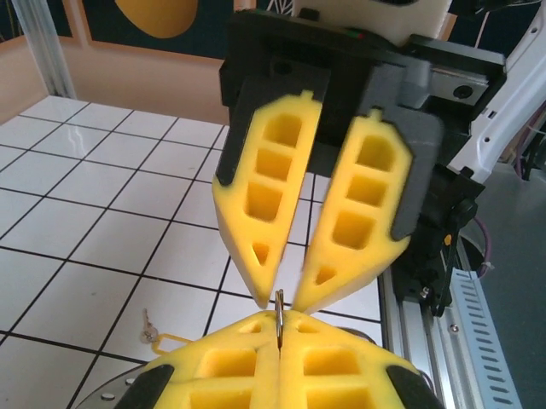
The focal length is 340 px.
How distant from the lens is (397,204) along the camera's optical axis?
0.10 metres

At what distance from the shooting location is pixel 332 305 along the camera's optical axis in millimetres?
414

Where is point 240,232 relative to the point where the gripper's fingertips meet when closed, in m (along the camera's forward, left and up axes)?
(0.005, 0.010, 0.027)

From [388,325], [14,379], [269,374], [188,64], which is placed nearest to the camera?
[269,374]

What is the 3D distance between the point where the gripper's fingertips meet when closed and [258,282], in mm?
14

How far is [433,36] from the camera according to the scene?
117mm

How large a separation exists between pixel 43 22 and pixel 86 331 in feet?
2.20

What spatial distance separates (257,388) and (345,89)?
10.1 centimetres

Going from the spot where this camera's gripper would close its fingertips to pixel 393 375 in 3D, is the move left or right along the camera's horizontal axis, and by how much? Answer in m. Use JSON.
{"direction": "right", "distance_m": 0.021}

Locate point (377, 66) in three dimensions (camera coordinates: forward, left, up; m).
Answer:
(0.108, -0.034, 0.045)

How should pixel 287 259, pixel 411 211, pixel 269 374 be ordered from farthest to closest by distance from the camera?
pixel 287 259 > pixel 411 211 > pixel 269 374

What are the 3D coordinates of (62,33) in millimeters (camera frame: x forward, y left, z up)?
(713, 446, 369)

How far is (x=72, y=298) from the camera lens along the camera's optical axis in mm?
388

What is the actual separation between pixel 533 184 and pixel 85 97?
3.245ft

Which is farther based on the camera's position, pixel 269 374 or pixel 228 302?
pixel 228 302

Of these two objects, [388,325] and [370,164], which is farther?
[388,325]

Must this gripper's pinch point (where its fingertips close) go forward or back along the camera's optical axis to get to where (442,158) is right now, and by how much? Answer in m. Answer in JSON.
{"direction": "forward", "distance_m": 0.046}

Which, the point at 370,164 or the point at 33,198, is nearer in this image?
the point at 370,164

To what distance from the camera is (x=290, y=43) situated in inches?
4.45

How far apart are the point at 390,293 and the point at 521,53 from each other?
0.30 meters

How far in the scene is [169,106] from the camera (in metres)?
0.77

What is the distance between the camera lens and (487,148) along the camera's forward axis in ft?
1.20

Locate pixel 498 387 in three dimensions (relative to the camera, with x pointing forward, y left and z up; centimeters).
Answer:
(35.8, -24.4, -19.4)

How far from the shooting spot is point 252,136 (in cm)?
10.4

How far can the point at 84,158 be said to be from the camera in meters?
0.58

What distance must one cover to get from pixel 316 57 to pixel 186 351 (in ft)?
0.32

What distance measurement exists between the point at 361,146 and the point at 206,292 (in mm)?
349
